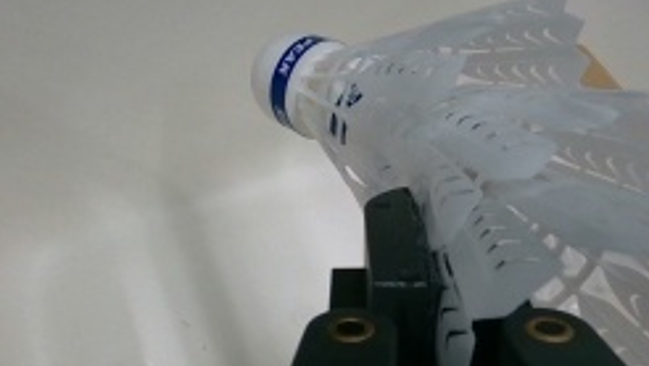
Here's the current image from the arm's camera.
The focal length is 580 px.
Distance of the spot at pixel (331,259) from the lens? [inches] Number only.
10.9

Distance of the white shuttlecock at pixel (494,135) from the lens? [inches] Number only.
4.6

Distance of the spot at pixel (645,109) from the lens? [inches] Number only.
5.4

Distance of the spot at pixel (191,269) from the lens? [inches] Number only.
10.4

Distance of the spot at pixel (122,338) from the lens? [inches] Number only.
9.6

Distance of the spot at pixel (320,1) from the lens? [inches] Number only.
9.1

